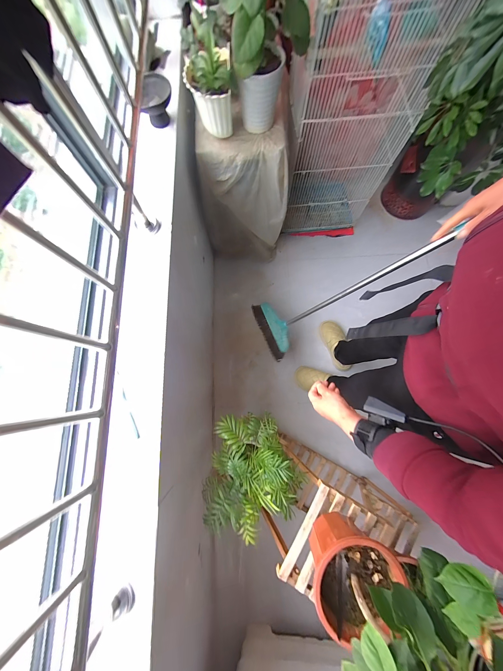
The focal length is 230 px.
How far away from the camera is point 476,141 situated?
35.87 inches

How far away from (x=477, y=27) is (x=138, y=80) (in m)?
0.850

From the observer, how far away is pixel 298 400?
120.1 cm

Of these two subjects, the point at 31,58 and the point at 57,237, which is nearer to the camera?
the point at 31,58

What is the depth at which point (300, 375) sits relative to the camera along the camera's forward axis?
1145 mm

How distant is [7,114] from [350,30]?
0.876m

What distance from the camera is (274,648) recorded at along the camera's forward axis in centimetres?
86.2

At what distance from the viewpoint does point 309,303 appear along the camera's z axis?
1.414m

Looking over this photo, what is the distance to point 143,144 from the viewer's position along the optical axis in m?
0.785

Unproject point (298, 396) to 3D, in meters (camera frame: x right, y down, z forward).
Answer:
(0.248, 0.322, 1.205)

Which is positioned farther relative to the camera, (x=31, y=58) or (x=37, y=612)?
(x=37, y=612)

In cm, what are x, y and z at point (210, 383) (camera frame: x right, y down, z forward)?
(-20.9, 24.4, 116.8)

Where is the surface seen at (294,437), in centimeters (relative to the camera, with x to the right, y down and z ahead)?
(21.5, 50.6, 113.9)

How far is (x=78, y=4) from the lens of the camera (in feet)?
1.351

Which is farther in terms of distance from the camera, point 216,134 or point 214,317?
point 214,317

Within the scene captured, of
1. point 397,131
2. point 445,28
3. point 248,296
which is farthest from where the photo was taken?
point 248,296

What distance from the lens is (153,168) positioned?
35.70 inches

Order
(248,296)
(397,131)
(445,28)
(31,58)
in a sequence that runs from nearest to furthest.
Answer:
(31,58) < (445,28) < (397,131) < (248,296)

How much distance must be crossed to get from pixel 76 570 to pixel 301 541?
49.3cm

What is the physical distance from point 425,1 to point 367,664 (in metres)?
1.339

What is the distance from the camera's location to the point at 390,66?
685mm

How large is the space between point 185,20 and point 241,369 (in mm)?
1288

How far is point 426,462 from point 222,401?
94.7 cm
